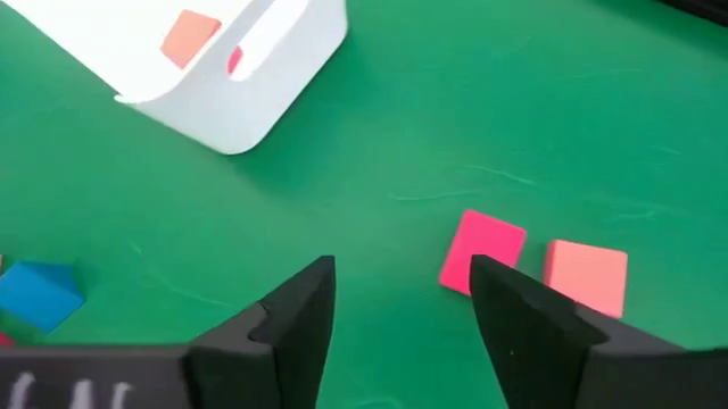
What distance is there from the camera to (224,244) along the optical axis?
21.3cm

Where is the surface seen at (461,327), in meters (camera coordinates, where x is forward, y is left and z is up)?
(0.181, -0.047, -0.059)

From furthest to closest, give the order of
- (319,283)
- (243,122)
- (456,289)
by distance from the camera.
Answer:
(243,122), (456,289), (319,283)

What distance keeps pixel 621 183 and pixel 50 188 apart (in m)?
0.341

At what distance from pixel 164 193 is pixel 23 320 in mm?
113

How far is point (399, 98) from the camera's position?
21.6 centimetres

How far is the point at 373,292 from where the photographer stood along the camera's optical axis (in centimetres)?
19.2

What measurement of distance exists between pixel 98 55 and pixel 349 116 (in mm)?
138

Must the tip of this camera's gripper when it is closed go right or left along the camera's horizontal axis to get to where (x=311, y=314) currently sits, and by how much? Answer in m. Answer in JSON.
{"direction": "left", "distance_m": 0.022}

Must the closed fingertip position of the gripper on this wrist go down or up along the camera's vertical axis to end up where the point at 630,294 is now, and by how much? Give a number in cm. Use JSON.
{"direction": "down", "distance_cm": 2.3}

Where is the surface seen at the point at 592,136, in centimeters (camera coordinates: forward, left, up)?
(19.2, -11.9, 3.7)

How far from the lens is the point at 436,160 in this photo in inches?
8.03

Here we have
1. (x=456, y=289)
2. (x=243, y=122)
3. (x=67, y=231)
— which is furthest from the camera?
(x=67, y=231)

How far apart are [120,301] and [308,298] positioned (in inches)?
7.70

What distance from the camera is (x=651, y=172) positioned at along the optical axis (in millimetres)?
183

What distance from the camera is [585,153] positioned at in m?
0.191

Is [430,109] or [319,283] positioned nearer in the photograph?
[319,283]

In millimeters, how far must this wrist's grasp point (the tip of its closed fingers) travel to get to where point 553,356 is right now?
50

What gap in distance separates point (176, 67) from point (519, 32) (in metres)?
0.215

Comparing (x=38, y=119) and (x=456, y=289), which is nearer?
(x=456, y=289)

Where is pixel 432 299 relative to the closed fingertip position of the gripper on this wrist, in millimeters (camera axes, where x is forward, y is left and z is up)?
(77, -23, -28)

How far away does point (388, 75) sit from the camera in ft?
0.726

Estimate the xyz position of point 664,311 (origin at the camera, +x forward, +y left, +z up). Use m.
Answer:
(0.167, -0.137, -0.048)

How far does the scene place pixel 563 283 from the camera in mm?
168

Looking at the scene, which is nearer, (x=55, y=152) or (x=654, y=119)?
(x=654, y=119)

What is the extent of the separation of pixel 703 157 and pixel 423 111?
0.140 metres

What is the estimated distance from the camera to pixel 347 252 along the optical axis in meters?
0.200
